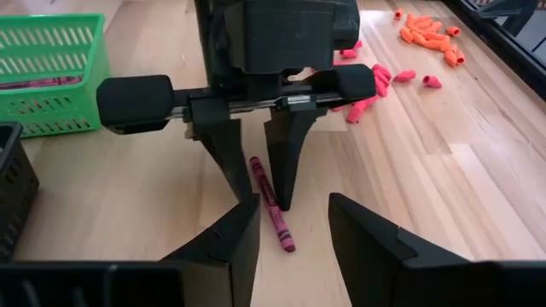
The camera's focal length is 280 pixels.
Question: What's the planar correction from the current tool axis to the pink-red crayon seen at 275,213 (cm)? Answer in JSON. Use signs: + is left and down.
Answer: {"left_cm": 0.8, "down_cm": 5.9}

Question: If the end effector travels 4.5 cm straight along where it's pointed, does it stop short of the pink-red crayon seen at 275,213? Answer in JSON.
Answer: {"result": true}

